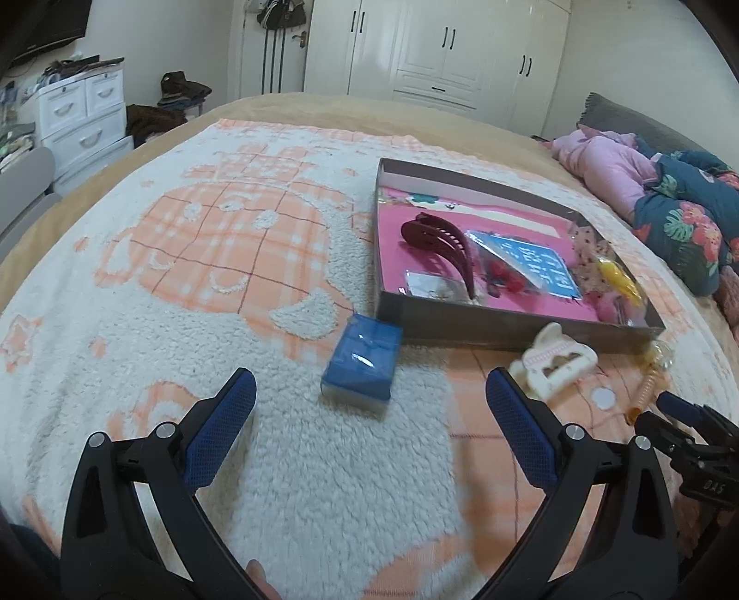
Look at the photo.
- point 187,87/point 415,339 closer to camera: Point 415,339
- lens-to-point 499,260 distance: 21.7cm
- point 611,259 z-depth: 25.2cm
